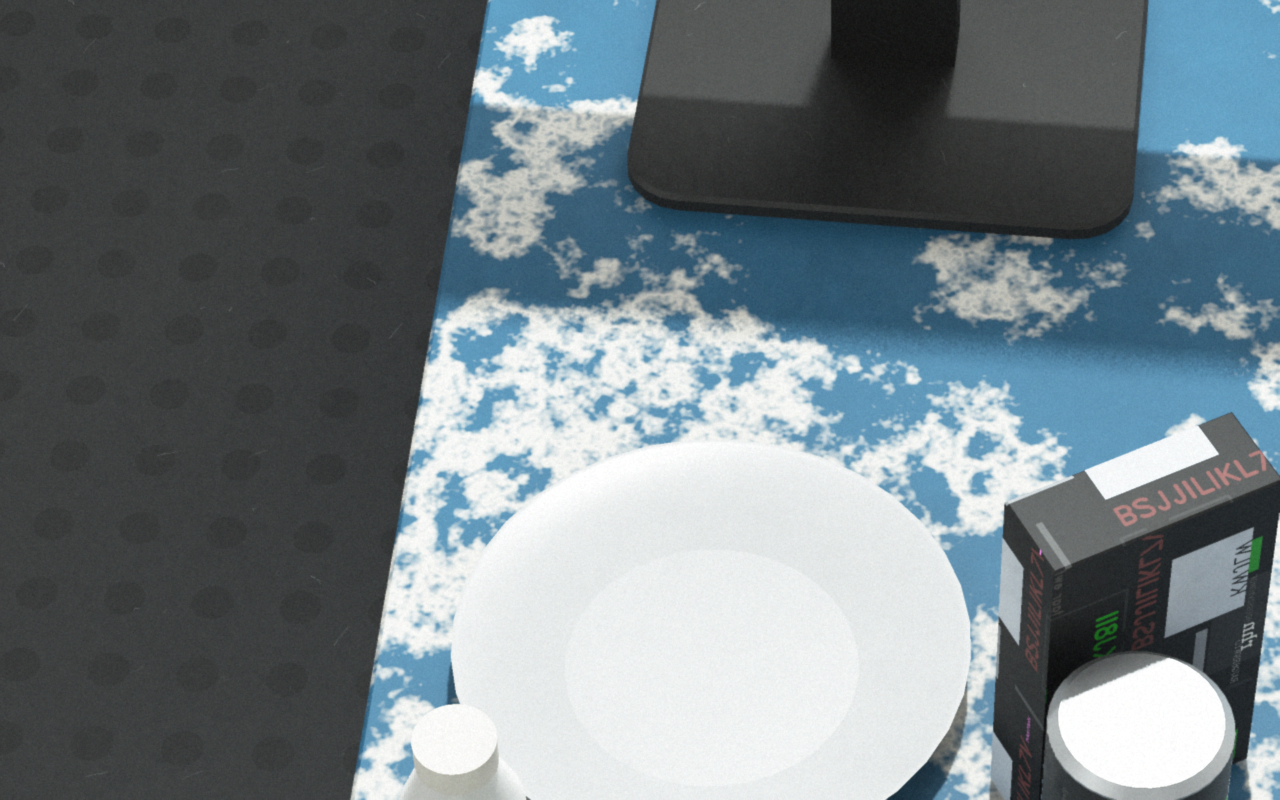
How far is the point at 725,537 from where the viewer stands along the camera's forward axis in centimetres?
163.7

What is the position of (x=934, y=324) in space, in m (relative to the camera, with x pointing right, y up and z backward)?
(0.124, 0.032, -1.715)

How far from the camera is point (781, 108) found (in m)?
1.786

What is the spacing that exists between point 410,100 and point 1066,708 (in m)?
1.344

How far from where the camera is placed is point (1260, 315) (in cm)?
171.2

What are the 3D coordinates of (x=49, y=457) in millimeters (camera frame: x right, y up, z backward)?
(-365, -36, -2518)

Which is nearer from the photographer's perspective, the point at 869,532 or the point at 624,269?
the point at 869,532

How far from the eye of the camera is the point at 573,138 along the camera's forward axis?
1.793 metres

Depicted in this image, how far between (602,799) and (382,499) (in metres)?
0.954

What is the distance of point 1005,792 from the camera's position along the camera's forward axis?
155.2cm

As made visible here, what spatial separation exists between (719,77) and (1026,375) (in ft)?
0.692

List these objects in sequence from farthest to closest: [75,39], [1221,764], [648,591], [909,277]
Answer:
[75,39] > [909,277] > [648,591] > [1221,764]

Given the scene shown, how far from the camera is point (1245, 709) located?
1537 mm

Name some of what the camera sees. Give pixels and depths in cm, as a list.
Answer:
- plate (713, 631): 160.9 cm

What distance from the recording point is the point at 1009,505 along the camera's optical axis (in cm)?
143.3

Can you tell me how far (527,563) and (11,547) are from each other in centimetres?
91.7

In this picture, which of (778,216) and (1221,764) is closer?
(1221,764)

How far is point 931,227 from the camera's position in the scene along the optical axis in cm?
174.7
